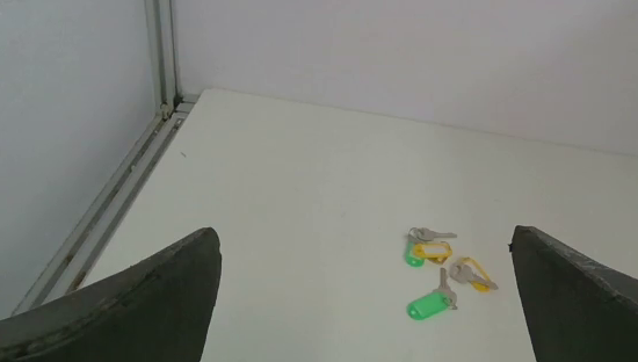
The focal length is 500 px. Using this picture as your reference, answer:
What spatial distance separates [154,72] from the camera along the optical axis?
766 millimetres

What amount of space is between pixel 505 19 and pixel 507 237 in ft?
1.013

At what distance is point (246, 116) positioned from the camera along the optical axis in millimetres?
754

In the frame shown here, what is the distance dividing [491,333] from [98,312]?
1.550 feet

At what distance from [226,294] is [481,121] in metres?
0.496

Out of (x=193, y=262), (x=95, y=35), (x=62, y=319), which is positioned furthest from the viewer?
(x=95, y=35)

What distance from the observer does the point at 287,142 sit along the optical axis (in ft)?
2.343

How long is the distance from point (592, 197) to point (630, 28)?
0.809 ft

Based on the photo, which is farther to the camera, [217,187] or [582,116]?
[582,116]

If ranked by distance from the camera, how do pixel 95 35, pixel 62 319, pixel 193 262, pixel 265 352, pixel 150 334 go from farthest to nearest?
pixel 95 35 → pixel 265 352 → pixel 193 262 → pixel 150 334 → pixel 62 319

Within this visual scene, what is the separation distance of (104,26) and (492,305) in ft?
1.759

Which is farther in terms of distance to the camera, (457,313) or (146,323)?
(457,313)

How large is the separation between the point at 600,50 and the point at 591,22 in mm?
47

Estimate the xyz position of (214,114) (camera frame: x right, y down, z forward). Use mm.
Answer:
(-151, -97, 751)

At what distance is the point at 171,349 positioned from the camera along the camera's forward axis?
0.116 metres

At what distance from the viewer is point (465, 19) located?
2.253ft

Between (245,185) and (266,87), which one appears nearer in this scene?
(245,185)

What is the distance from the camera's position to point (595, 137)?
77.6 cm

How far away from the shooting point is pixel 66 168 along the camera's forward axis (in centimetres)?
57.0

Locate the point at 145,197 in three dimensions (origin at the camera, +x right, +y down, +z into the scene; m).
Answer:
(-0.197, 0.019, 0.598)

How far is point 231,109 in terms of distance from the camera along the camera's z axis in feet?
2.506

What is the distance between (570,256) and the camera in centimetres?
10.9

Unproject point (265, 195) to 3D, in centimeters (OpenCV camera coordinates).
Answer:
(-6.4, 1.8, 62.1)
